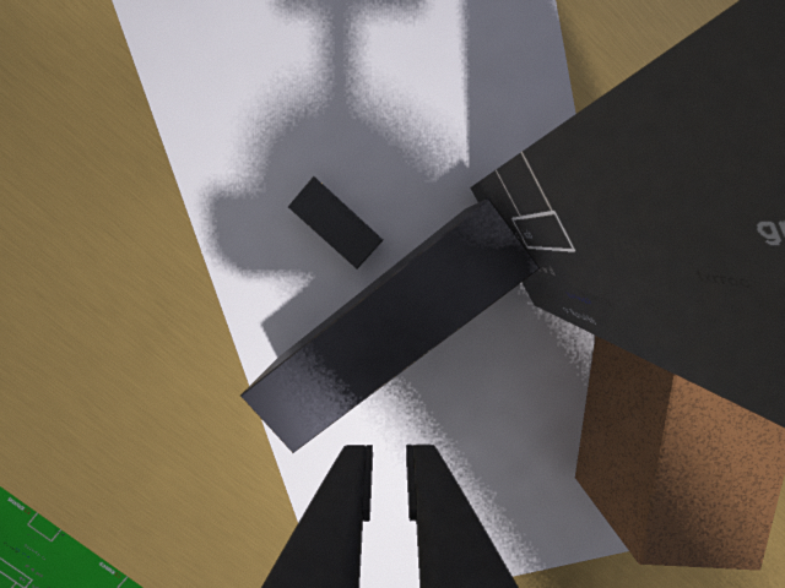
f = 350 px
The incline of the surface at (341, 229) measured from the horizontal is 0°.
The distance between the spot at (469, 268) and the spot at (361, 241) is 6.8 centimetres.
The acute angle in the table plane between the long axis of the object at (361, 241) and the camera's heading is 52°.
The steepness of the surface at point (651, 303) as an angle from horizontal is 90°.
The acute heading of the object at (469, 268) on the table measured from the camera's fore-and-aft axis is 47°.
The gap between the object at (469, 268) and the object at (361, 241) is 1.2 centimetres.
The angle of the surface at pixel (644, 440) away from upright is 0°.
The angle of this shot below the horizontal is 81°.
